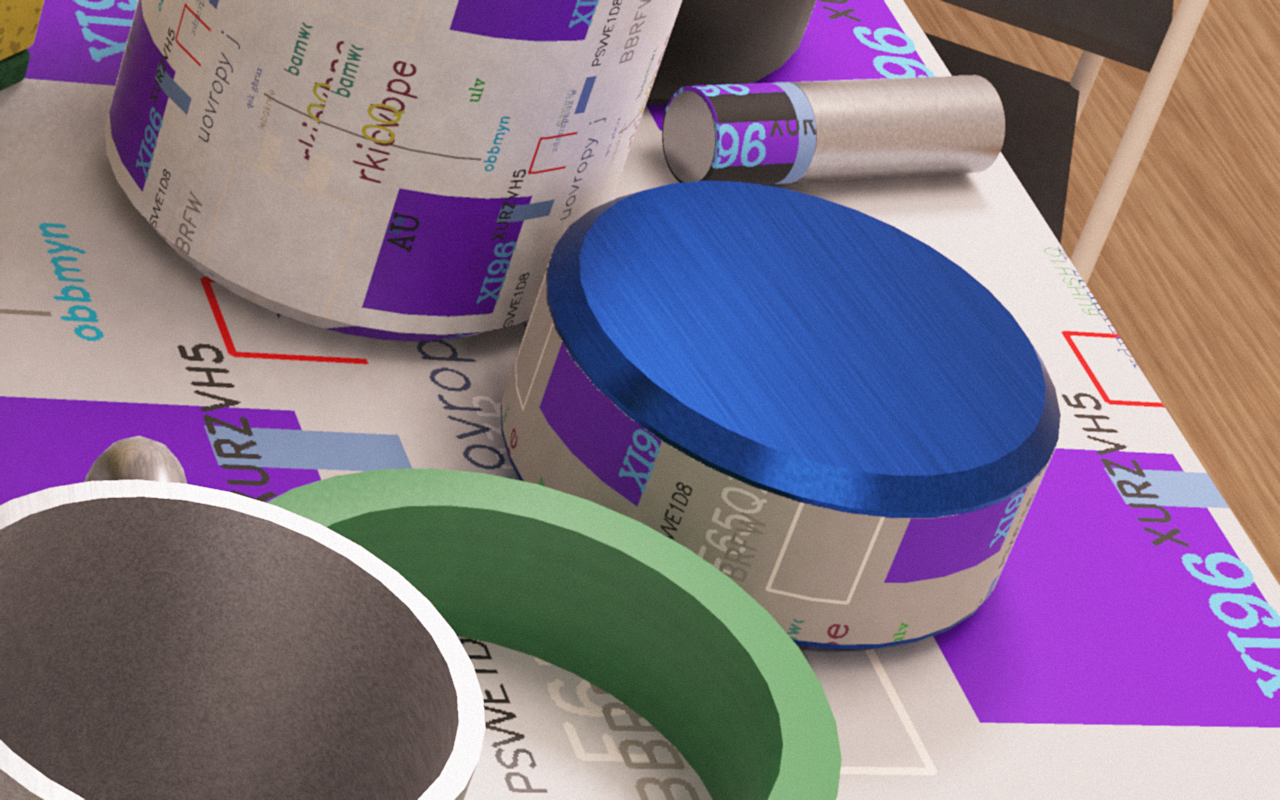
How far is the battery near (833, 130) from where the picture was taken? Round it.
Close to 74 cm.
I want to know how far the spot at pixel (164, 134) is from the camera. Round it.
Close to 66 cm.
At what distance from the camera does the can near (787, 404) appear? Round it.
The camera is 63 cm from the can near (787, 404).
